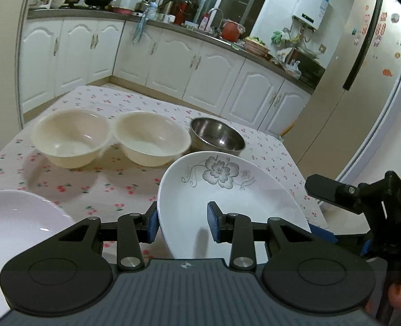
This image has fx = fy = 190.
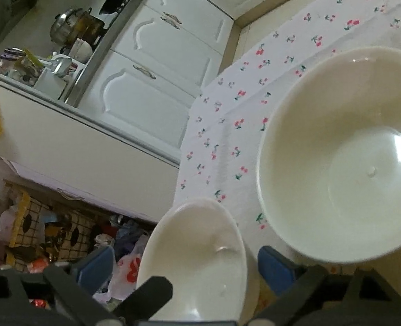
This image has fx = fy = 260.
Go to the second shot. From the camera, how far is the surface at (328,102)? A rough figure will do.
14 centimeters

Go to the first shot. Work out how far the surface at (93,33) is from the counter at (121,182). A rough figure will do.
131 centimeters

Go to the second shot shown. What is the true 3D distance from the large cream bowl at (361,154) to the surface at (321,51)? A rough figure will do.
11 centimeters

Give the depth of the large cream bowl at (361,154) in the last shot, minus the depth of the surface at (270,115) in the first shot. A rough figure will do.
-139 centimeters

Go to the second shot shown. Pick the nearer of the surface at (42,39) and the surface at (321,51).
the surface at (321,51)

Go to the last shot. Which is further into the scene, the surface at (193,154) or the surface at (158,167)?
the surface at (158,167)

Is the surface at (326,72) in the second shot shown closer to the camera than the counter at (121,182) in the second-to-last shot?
yep

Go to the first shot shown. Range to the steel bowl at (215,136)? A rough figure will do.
33 centimeters

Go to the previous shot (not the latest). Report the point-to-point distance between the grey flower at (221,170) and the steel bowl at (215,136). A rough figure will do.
15 centimeters

